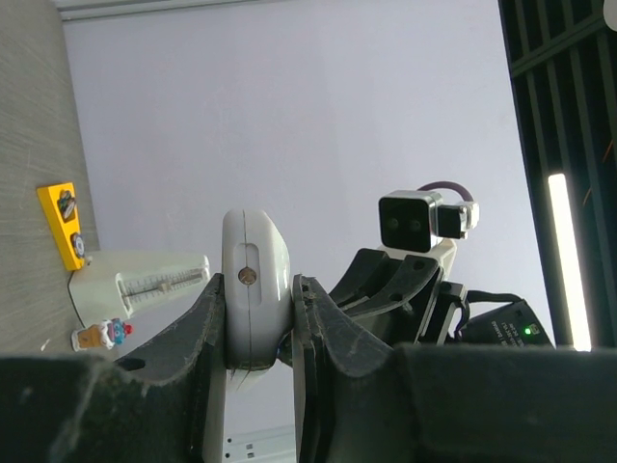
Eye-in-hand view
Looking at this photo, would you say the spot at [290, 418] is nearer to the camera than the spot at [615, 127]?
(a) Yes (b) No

(a)

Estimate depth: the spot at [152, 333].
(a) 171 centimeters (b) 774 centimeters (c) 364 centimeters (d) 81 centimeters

(d)

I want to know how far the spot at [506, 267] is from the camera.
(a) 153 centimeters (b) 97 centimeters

(b)

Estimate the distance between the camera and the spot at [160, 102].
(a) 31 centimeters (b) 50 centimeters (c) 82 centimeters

(c)

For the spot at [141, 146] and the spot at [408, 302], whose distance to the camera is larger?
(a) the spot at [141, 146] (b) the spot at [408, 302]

(a)

